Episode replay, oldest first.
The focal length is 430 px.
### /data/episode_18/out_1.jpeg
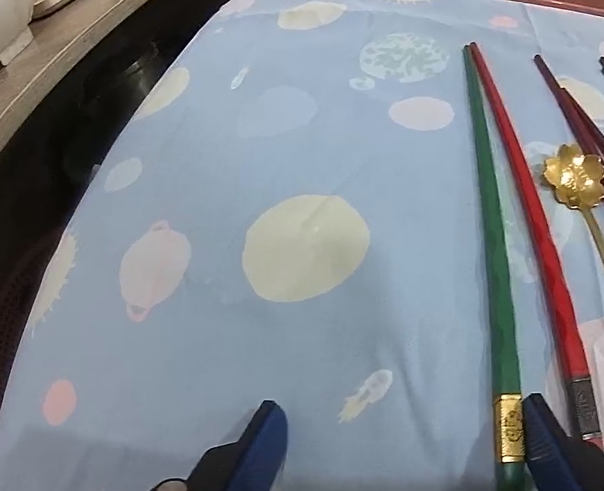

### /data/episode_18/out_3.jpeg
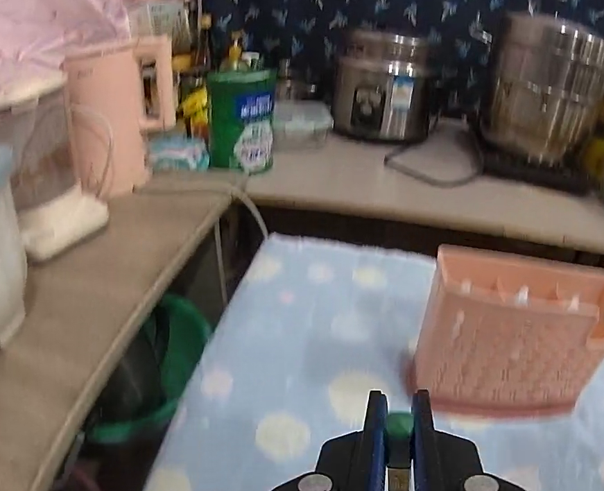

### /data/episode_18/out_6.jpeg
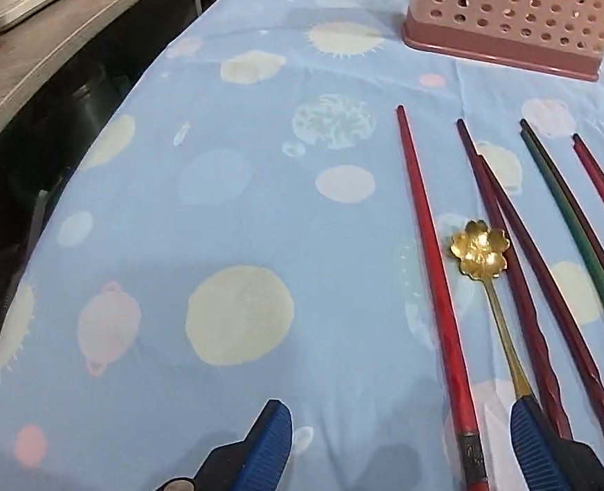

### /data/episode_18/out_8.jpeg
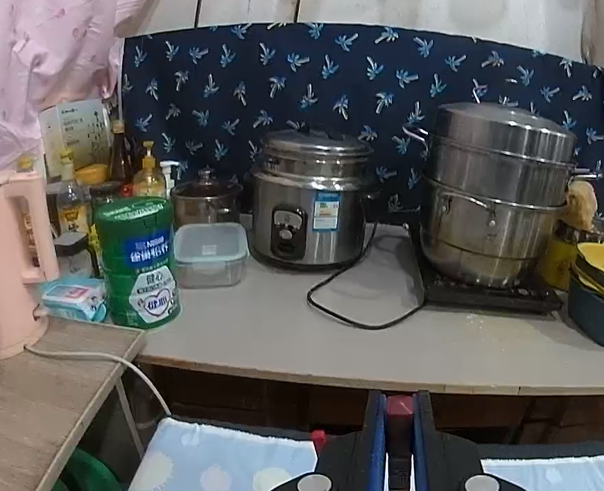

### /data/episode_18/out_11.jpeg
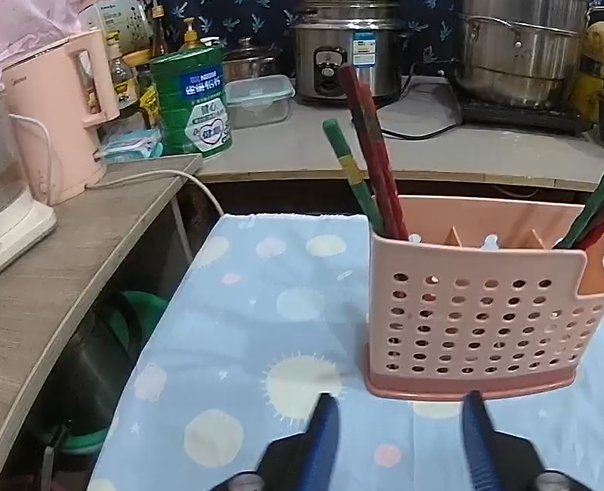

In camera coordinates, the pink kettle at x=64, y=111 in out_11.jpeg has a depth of 56.2 centimetres.
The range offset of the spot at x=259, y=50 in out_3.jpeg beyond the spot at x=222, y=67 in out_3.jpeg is 17.8 centimetres.
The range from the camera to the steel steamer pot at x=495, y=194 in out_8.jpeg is 66.2 centimetres.
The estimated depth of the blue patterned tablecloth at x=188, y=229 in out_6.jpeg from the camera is 20.7 centimetres.
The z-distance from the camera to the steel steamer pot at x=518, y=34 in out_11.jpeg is 63.6 centimetres.
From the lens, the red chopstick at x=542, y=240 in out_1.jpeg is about 13.1 centimetres away.
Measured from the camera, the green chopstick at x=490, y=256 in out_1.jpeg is 13.4 centimetres away.
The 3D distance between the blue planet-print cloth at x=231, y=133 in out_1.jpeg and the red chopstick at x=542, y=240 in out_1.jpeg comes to 15.0 centimetres.
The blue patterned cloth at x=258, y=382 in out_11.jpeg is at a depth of 33.6 centimetres.
